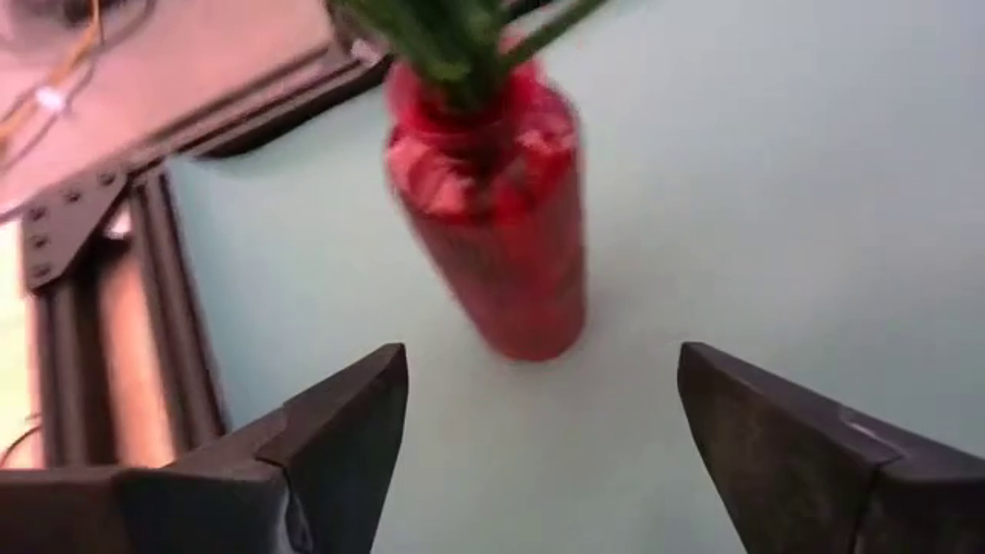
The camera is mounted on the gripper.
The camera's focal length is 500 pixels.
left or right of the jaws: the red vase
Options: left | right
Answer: left
